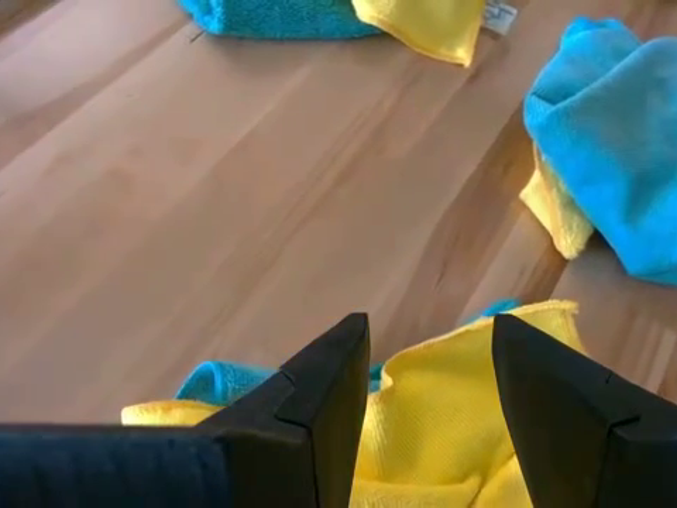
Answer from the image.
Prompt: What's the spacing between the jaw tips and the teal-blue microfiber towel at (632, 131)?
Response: 23.6 cm

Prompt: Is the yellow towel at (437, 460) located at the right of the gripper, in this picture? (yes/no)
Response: Yes

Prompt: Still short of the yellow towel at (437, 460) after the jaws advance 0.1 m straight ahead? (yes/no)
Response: No

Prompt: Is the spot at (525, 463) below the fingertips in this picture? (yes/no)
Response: Yes

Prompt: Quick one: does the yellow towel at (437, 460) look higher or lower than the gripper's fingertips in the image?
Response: Lower

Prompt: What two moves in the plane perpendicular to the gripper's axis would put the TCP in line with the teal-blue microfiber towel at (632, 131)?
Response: Right: 13.4 cm, up: 3.3 cm

